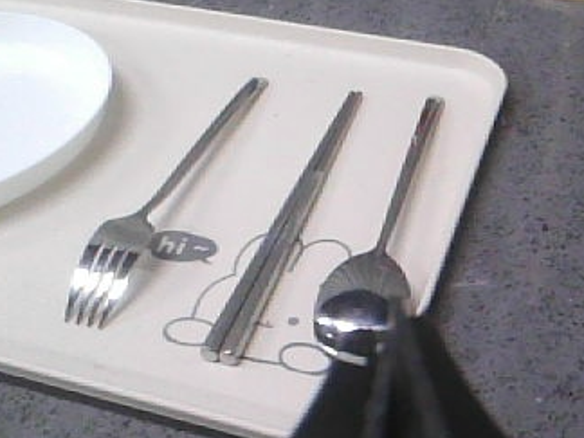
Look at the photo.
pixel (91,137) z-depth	439 millimeters
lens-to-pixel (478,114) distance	448 millimeters
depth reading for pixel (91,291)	362 millimeters
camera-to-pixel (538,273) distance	362 millimeters
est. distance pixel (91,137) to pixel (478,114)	193 millimeters
